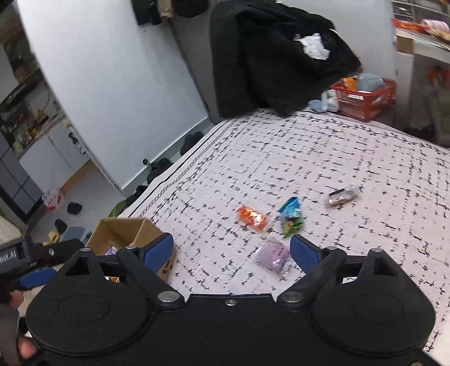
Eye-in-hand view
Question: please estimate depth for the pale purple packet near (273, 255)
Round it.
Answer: Close to 27 cm.

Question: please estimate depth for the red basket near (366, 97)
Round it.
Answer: Close to 39 cm.

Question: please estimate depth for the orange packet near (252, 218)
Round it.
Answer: Close to 34 cm.

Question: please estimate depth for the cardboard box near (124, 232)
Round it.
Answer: Close to 38 cm.

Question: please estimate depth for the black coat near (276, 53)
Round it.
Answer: Close to 48 cm.

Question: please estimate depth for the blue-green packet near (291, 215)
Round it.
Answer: Close to 30 cm.

